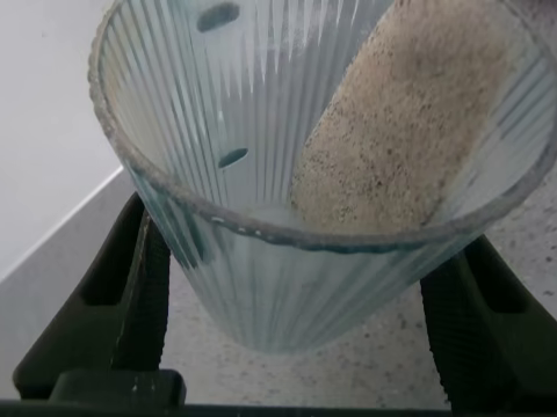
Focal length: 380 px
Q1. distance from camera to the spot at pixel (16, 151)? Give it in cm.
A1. Approximately 39cm.

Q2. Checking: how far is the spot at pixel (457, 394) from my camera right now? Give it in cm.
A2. The depth is 9cm.

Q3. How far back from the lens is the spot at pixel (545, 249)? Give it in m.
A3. Looks like 0.20m.

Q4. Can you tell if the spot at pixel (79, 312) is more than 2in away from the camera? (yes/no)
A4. Yes

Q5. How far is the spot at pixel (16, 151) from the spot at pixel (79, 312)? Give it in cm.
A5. It's about 42cm.

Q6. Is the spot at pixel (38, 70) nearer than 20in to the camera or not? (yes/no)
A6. Yes

